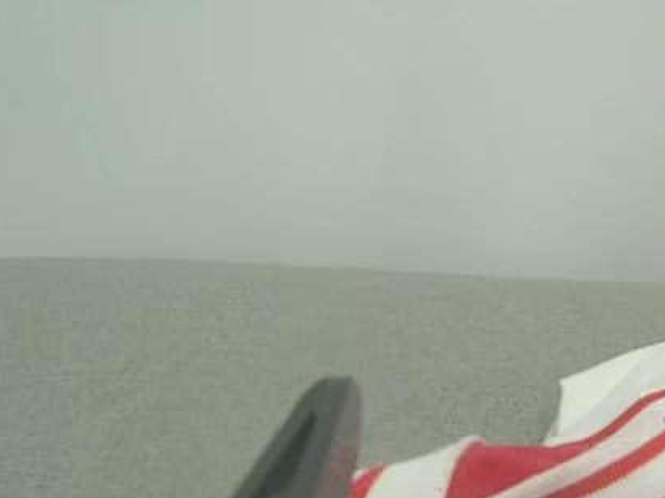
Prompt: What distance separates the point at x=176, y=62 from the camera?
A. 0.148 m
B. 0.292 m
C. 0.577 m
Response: C. 0.577 m

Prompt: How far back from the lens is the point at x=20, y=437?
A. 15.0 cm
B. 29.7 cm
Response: B. 29.7 cm

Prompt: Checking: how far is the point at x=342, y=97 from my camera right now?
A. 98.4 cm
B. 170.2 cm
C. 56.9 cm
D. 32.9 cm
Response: C. 56.9 cm

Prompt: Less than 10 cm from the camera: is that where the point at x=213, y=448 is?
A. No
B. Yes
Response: A. No

